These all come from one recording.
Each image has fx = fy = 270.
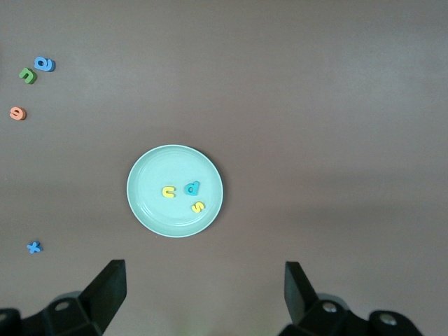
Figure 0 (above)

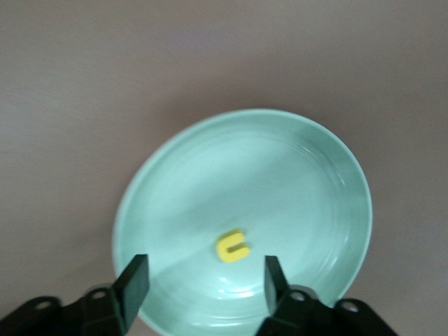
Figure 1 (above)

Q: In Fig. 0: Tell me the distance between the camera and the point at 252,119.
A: 54.9 centimeters
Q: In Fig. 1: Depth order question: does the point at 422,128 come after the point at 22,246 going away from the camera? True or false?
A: true
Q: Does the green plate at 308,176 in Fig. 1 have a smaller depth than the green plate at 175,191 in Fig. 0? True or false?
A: true
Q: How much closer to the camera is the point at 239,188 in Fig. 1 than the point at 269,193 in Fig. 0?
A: 36.7 centimeters
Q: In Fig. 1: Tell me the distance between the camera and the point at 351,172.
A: 20.9 centimeters
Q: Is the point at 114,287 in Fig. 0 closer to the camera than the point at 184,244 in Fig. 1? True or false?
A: true
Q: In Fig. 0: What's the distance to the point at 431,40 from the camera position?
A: 51.5 centimeters
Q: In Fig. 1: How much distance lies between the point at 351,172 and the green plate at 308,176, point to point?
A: 3.2 centimeters
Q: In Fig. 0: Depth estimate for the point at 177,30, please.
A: 51.7 centimeters
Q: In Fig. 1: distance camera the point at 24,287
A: 20.3 centimeters
